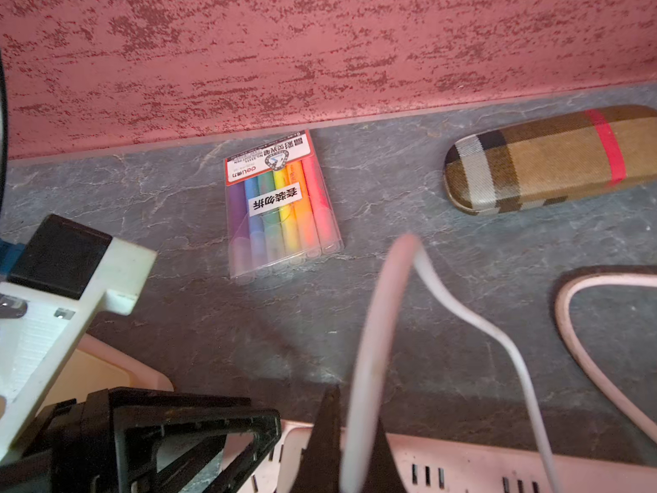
Does the marker pack surpass 20 cm in width?
[A] Yes
[B] No
B
distance camera the pink power strip
[A] 5 cm
[B] 24 cm
[C] 14 cm
[D] 8 cm
C
Between the pink power strip at pixel (511, 475) and the marker pack at pixel (281, 205), how far is it?
[A] 23 cm
[B] 11 cm
A
